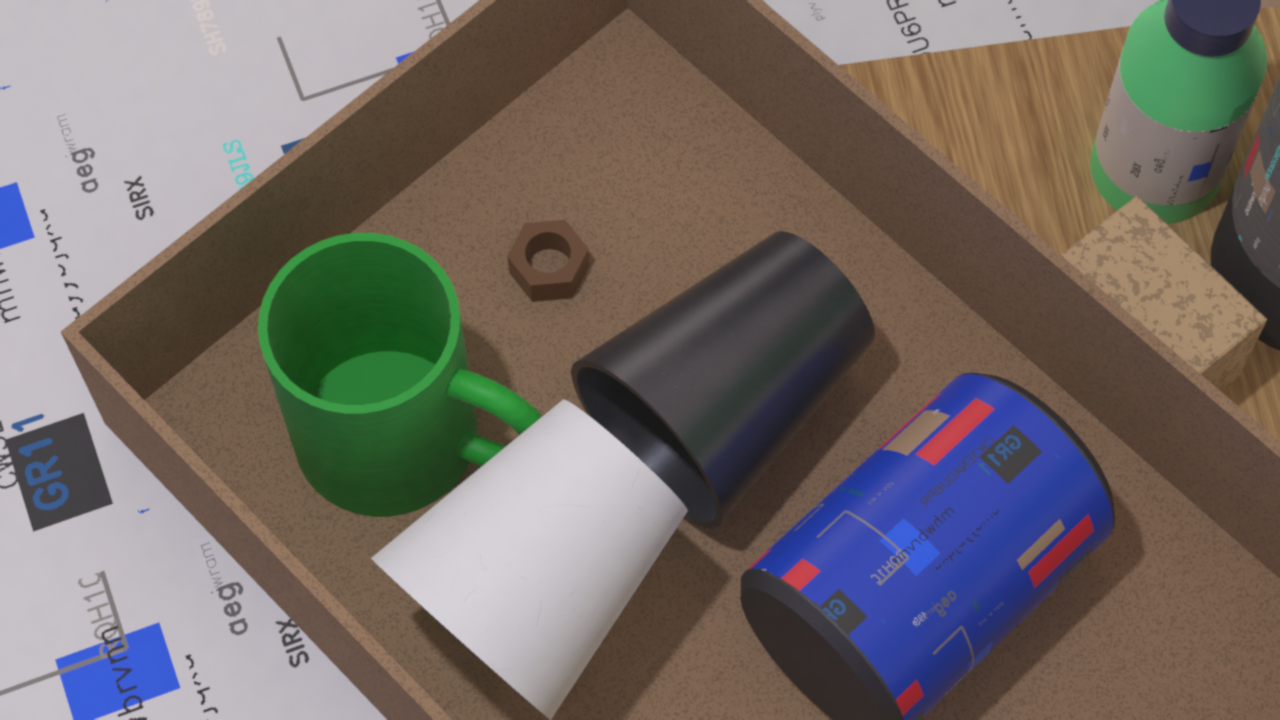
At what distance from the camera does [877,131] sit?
0.886 m

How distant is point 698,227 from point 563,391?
83 millimetres

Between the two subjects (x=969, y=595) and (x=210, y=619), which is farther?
(x=210, y=619)

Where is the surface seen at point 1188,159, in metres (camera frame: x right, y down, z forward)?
(0.194, -0.071, 0.898)

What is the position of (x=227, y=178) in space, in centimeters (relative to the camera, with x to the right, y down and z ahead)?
(-15.5, -6.8, 95.3)

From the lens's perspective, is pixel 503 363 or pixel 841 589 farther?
pixel 503 363

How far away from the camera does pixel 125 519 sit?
0.893 meters

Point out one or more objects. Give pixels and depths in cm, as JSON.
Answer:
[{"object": "mug", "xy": [376, 350], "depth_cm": 91.2}, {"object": "can", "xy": [929, 552], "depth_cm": 80.5}]

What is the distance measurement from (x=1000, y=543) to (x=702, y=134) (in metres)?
0.224

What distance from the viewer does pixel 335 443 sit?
835 millimetres

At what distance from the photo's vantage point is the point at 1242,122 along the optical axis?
0.891 meters

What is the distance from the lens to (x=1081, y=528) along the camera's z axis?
2.713 feet

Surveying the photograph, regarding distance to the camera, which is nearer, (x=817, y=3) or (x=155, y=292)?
(x=155, y=292)

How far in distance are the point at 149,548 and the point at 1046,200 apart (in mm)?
352

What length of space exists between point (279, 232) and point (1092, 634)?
317 mm

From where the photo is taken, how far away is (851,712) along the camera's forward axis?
0.828 metres

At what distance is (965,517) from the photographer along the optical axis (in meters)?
0.810

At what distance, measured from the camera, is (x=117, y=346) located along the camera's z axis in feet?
2.847
